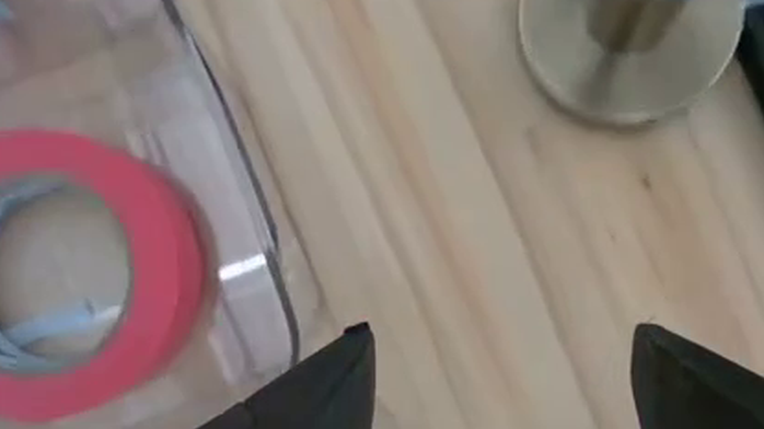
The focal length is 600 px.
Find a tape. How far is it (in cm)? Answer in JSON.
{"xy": [6, 170], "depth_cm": 24.4}
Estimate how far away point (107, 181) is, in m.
0.245
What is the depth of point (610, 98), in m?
0.264
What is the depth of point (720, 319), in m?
0.286
